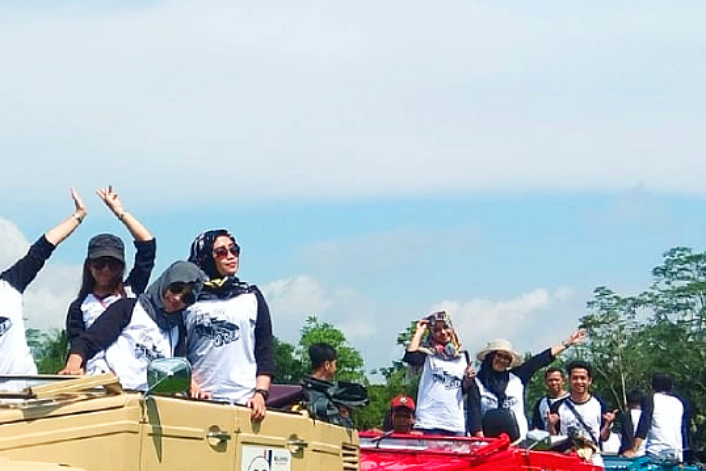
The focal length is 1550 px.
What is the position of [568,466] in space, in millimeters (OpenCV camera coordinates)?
(1672, 1795, 12068)

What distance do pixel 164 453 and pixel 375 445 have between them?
14.0ft

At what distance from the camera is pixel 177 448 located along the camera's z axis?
7261 mm

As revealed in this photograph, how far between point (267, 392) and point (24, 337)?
4.52ft

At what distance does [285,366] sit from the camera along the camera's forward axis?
6564 cm

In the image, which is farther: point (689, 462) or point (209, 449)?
point (689, 462)

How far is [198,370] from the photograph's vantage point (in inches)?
334

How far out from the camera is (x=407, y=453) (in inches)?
431

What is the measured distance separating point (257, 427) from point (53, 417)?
1.65 meters

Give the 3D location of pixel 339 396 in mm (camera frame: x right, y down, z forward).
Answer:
(-84, 978, 9341)

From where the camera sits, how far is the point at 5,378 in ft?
23.5

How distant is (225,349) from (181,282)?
0.53 meters

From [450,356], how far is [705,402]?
71.4 metres

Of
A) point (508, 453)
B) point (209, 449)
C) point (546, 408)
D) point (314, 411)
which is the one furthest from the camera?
point (546, 408)

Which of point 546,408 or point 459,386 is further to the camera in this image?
point 546,408

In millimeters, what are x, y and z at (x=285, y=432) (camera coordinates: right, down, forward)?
(-365, 1064, 8312)

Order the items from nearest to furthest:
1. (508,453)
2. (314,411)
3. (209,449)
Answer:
1. (209,449)
2. (314,411)
3. (508,453)

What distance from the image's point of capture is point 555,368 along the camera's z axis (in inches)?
565

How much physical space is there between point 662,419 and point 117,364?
8825mm

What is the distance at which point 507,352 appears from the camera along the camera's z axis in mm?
12817

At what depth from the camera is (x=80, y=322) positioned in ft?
28.0

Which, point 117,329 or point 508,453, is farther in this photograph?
point 508,453

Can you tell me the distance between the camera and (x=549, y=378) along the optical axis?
14.5 meters
